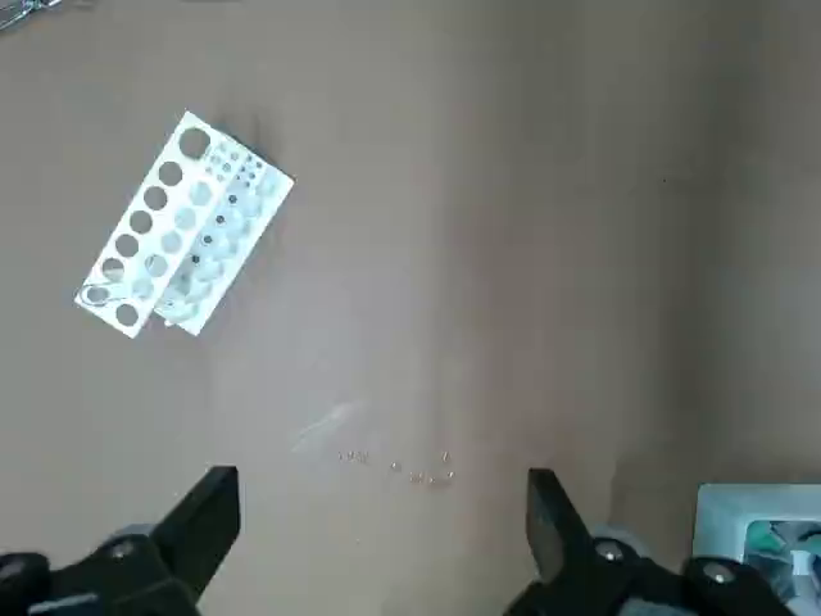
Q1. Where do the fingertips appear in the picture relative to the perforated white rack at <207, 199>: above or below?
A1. The fingertips appear below the perforated white rack at <207, 199> in the picture.

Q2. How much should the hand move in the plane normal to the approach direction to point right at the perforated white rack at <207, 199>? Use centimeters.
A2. The sideways and vertical offset from the gripper's axis to the perforated white rack at <207, 199> is 19.5 cm to the left and 12.0 cm up.

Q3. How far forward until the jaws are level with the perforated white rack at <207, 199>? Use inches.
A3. Depth-wise, along the approach, the perforated white rack at <207, 199> lies in front of the fingers by 13.2 in.

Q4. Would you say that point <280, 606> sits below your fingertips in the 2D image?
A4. Yes.

